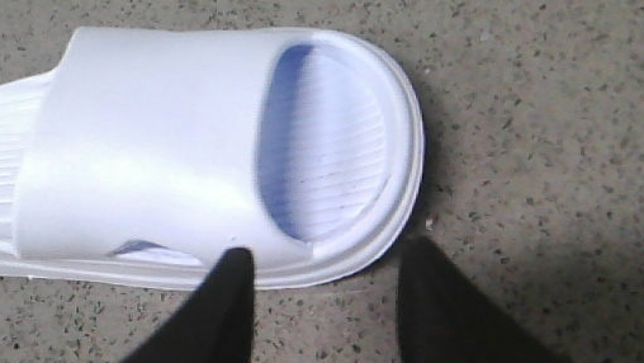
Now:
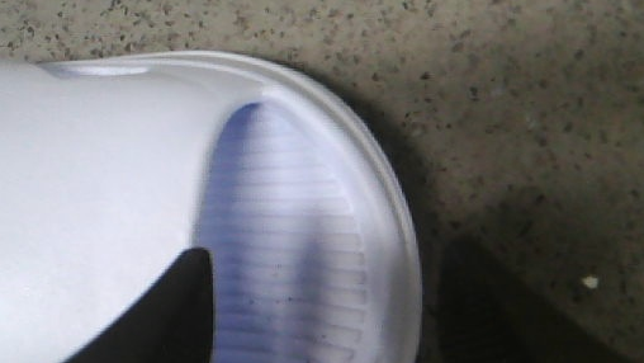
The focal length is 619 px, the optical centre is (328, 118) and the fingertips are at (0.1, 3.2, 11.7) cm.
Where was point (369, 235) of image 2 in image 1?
[388, 119]
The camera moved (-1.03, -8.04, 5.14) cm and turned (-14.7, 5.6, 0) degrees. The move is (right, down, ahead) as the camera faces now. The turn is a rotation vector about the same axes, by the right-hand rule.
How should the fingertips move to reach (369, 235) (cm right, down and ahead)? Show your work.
Same point in image 1: (388, 119)
Lens distortion: small
Without the rotation = (388, 119) rotated by (14.7, -5.6, 0) degrees = (328, -43)
Parallax in y = -43 − 235 = -278 px
Pixels from centre = -43 − 118 = -161 px
Depth = (focal length × move down − pixels from centre × move ahead) ÷ parallax = (619 × (-8.04) − (-161) × 5.14) ÷ (-278) = (-4976.76 − (-827.54)) ÷ (-278) = -4149.22 ÷ (-278) = 14.9 cm
Right of the camera = (x − centre x) × depth ÷ focal length = (369 − 328) × 14.9 ÷ 619 = 1.0 cm
Down from the camera = (y − centre y) × depth ÷ focal length = (235 − 118) × 14.9 ÷ 619 = 2.8 cm
Offset = (right, down, depth) − fingertips = (1.0, 2.8, 14.9) − (0.1, 3.2, 11.7) = (0.9, -0.4, 3.2) cm
Between the fingers? no
